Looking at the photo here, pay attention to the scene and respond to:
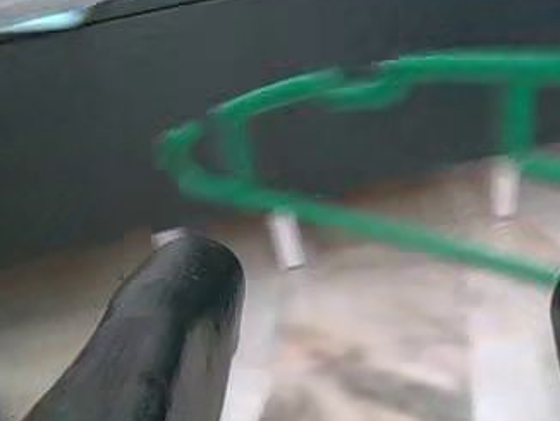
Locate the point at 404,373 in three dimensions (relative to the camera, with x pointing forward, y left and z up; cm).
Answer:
(100.6, -18.5, -24.3)

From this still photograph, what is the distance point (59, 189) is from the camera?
0.940 m

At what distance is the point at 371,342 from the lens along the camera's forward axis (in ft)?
3.484

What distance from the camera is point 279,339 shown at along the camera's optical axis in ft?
3.621

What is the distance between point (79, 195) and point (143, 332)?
0.914m

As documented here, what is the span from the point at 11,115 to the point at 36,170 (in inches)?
3.16

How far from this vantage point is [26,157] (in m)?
0.906

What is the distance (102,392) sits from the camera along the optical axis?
6.4cm

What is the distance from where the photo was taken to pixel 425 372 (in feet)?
3.288

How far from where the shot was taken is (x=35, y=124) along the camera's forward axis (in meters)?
0.882

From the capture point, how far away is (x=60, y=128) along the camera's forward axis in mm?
889

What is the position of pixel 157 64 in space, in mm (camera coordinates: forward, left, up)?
(858, 145, 173)

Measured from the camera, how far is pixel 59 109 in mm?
876

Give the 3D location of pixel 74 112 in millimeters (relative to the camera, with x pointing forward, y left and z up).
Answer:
(880, 248, 118)
